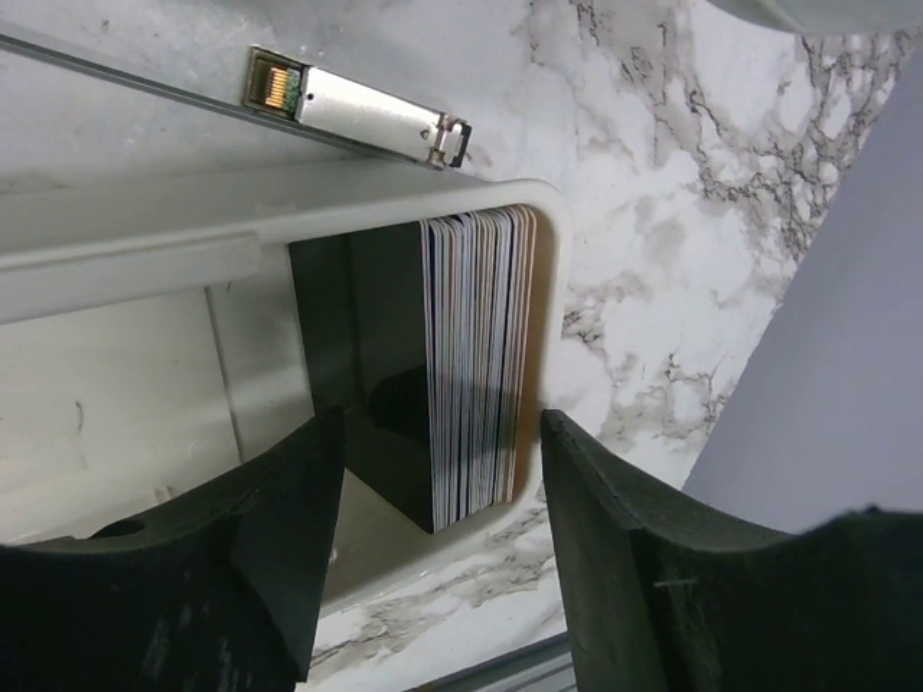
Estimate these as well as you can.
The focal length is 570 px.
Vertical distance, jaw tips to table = 0.047 meters
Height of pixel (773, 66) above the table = 0.000 meters
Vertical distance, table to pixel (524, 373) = 0.058 meters
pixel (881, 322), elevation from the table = 0.046 meters
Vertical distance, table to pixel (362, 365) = 0.033 meters
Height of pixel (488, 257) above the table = 0.058 meters
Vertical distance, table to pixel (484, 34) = 0.000 meters
